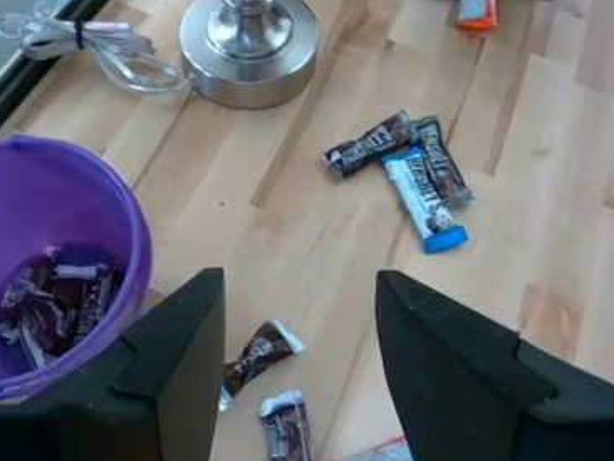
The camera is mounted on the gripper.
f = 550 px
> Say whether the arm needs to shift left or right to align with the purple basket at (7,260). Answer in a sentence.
Aligning the TCP with the purple basket at (7,260) requires a shift to the left.
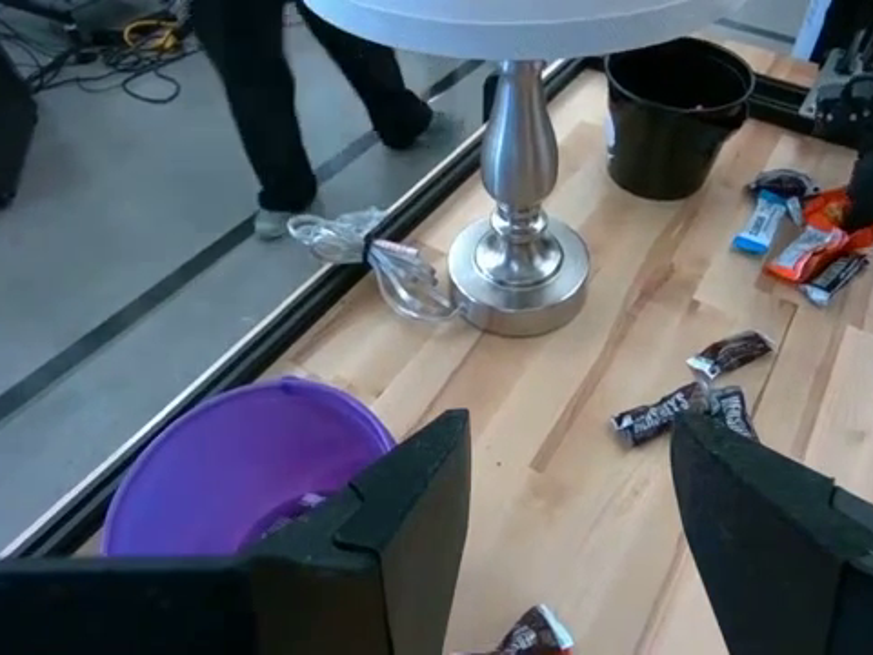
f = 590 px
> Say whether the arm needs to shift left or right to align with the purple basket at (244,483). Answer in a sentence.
Aligning the TCP with the purple basket at (244,483) requires a shift to the left.
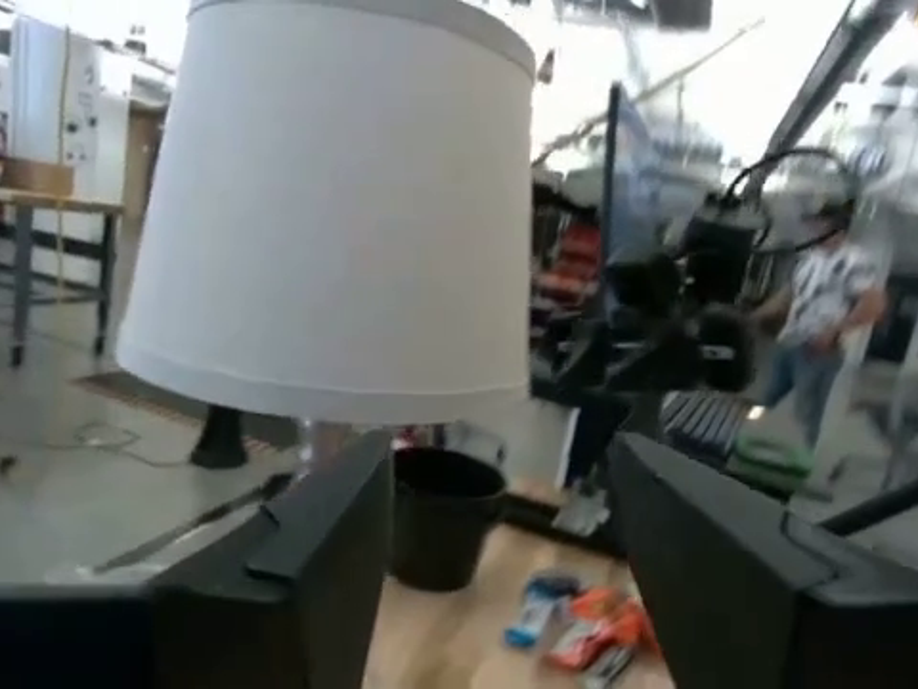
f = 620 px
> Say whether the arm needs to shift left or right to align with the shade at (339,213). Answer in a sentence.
Aligning the TCP with the shade at (339,213) requires a shift to the left.
